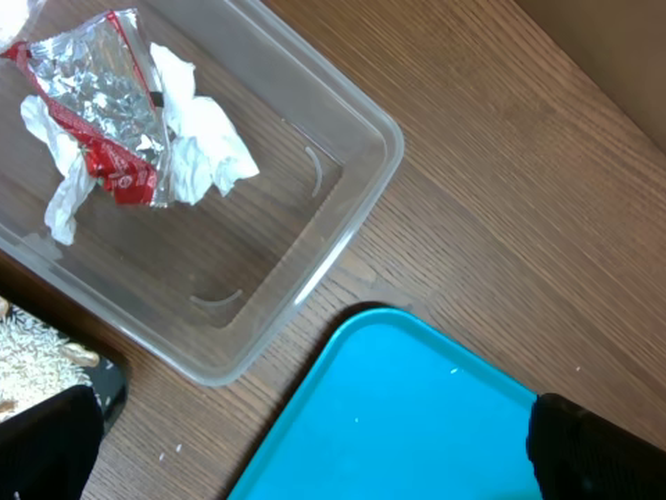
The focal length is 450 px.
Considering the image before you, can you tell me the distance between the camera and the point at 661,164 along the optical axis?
0.42 metres

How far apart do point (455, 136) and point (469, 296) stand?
0.438ft

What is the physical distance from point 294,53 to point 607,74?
0.973 ft

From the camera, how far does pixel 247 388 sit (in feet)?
1.13

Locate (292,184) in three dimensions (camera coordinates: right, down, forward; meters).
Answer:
(-0.032, -0.051, 0.350)

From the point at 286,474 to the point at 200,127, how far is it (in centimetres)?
26.9

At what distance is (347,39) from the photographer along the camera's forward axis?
1.178 feet

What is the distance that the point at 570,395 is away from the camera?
1.313 feet

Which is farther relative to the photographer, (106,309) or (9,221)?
(9,221)

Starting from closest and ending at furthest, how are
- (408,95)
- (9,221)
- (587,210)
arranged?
(9,221)
(408,95)
(587,210)

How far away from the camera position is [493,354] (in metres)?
0.39

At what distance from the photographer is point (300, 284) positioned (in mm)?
258

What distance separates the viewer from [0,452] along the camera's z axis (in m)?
0.06

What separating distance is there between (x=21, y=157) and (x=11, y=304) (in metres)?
0.10

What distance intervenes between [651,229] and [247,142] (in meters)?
0.37

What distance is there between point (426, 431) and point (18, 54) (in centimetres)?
38.4

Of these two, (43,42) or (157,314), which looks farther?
(157,314)

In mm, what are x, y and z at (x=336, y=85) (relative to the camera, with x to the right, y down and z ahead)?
(2, -93, 256)

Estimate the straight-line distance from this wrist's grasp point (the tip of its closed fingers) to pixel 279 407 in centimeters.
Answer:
27.2

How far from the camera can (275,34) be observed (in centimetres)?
24.7

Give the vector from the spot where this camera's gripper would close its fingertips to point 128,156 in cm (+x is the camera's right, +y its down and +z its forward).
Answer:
(-12.5, -9.3, 18.4)

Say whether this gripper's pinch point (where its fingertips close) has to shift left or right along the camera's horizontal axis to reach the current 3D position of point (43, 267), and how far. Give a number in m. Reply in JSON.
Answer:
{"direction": "left", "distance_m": 0.159}

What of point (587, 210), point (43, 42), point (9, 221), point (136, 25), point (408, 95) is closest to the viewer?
point (43, 42)

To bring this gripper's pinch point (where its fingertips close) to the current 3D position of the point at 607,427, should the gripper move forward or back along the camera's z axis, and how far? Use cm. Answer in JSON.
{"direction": "back", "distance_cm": 1.8}

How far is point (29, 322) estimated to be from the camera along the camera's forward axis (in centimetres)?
30.7

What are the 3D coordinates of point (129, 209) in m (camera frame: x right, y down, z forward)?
(-0.149, -0.030, 0.325)
